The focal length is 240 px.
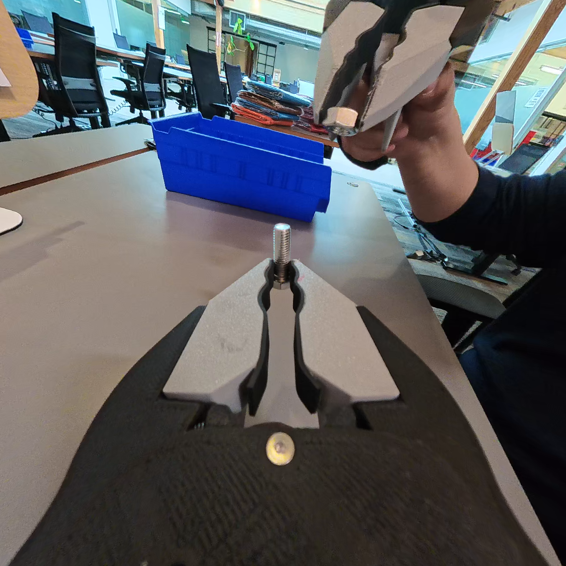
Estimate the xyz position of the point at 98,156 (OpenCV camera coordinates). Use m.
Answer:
(-0.370, -0.255, 0.477)

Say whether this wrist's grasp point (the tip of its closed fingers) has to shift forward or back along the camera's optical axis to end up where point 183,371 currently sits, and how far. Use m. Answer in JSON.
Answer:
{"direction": "back", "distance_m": 0.083}

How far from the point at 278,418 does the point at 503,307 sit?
55.2 centimetres

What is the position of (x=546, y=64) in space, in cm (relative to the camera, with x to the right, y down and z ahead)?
(423.4, -351.5, 381.3)

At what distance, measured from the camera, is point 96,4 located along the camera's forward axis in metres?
4.81

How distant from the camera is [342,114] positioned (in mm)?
111

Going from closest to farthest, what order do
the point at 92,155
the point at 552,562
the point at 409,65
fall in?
the point at 409,65 < the point at 552,562 < the point at 92,155

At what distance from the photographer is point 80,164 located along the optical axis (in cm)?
43.1

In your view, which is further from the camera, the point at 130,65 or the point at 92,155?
the point at 130,65

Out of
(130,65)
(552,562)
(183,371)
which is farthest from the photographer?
(130,65)

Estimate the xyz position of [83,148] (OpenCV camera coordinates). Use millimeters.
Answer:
(-416, -280, 494)

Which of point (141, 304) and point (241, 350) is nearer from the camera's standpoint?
point (241, 350)

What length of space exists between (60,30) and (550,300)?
3.21m

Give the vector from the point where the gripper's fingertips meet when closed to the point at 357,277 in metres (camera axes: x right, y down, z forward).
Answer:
(0.104, 0.007, 0.179)

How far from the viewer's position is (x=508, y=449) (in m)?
0.25

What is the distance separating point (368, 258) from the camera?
382mm

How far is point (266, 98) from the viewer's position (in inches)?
58.29

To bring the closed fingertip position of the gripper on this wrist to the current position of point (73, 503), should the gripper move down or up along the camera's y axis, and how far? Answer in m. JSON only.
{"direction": "down", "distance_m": 0.057}

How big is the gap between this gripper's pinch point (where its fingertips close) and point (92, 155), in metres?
0.55

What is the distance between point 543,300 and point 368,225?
0.932ft

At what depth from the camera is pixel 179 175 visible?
0.40m

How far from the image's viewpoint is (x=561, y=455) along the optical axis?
0.21 meters

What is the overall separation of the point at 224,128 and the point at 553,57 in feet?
20.88

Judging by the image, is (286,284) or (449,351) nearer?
(286,284)

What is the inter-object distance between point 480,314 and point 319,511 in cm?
54.2

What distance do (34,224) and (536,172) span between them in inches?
214.73

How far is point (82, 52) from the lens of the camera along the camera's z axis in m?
2.08
